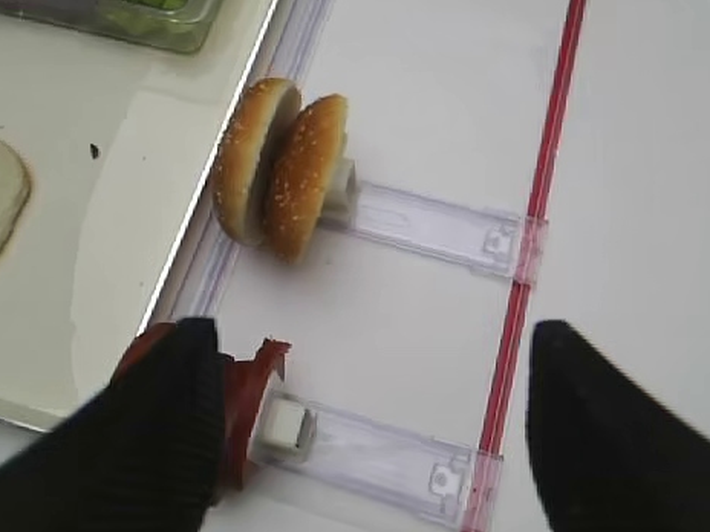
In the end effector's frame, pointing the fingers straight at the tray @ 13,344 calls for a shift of 0.190 metres to the left and 0.159 metres down.
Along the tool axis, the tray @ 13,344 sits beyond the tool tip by 0.239 metres.
